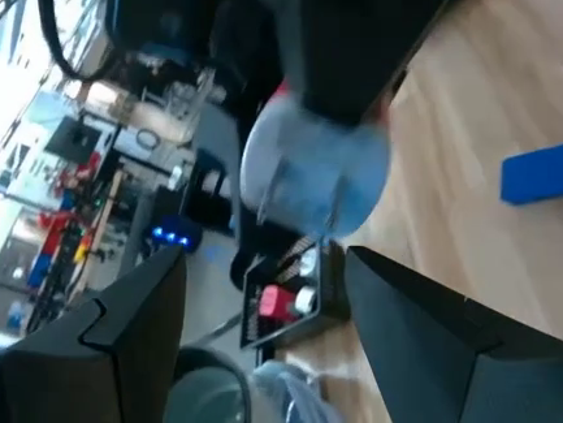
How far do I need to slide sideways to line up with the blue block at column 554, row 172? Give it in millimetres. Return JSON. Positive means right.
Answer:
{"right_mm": 207}
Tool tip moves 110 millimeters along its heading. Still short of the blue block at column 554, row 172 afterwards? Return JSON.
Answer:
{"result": true}
